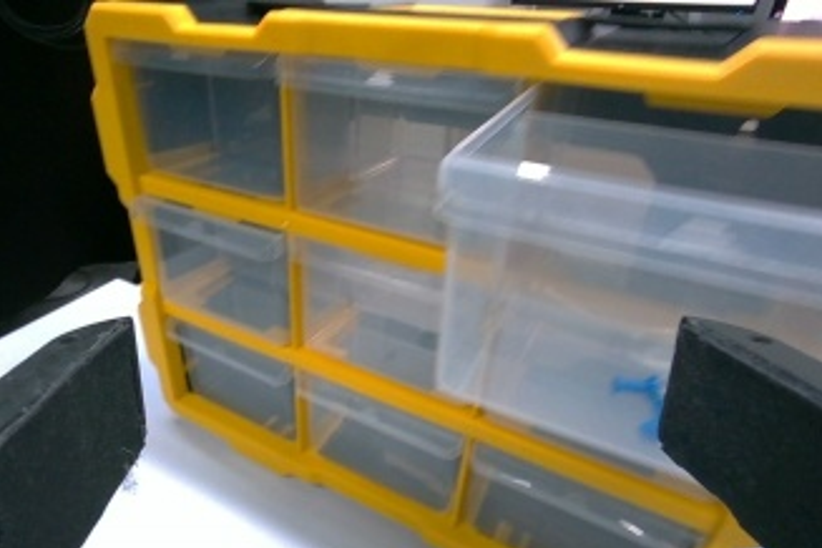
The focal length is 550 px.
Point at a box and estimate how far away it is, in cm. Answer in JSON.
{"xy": [632, 227], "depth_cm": 11.4}
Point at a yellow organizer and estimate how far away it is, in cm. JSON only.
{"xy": [282, 124], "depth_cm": 28.2}
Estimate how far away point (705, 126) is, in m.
0.190
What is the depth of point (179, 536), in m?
0.371
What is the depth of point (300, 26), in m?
0.244
